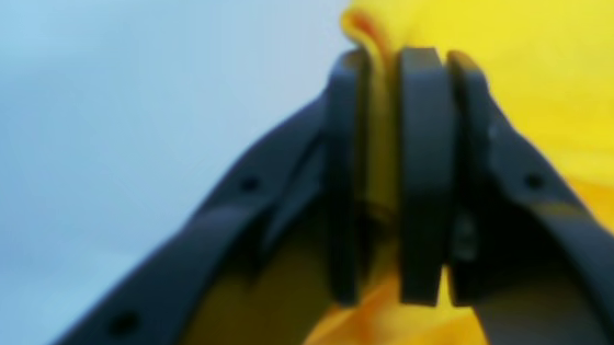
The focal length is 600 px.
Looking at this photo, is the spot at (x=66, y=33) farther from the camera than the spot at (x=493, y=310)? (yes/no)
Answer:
Yes.
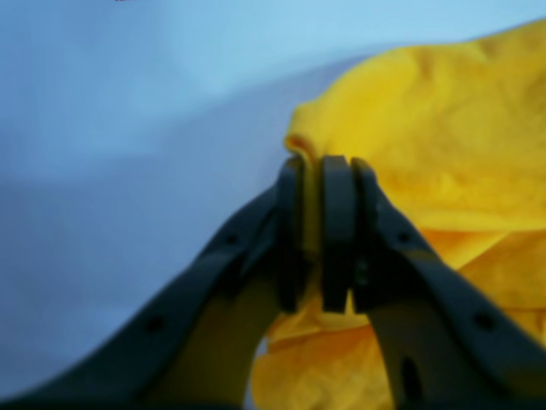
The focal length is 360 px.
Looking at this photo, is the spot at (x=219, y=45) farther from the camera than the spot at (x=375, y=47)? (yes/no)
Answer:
Yes.
